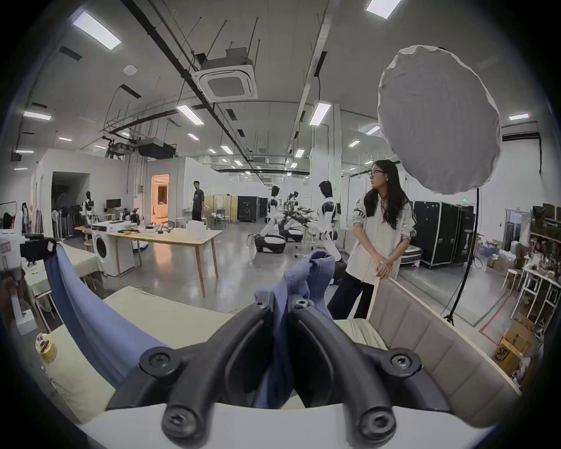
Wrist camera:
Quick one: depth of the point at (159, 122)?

I'd estimate 4802 mm.

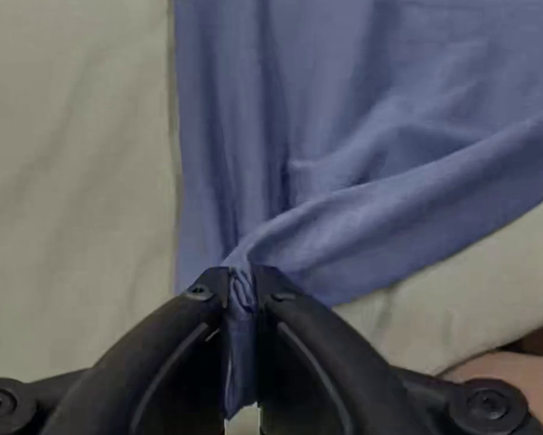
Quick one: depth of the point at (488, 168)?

I'd estimate 153 mm.

